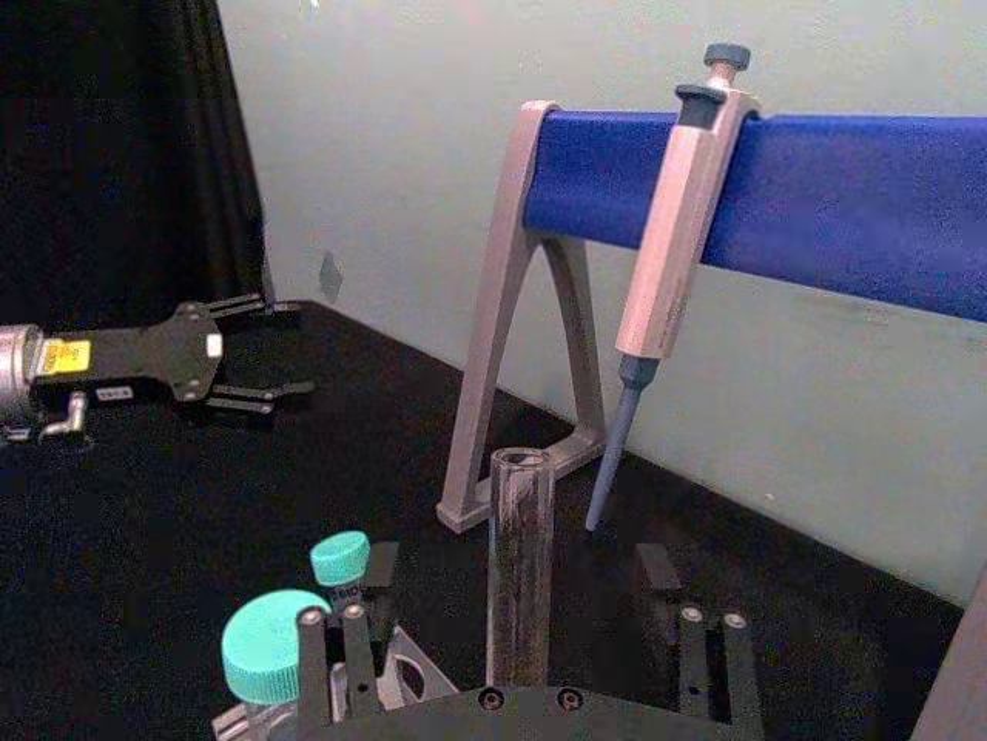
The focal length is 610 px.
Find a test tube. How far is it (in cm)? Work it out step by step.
Location: (522, 477)
Opposite edges: (489, 566), (551, 568)
Apparent size = √((551 − 489)² + (568 − 566)²) = 62 px
Physical size ≈ 1.6 cm
Distance from the camera = focal length × physical size ÷ apparent size = 610 × 1.6 ÷ 62 = 15.7 cm
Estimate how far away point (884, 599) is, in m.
0.36
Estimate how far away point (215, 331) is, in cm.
38.0
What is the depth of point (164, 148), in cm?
88.6
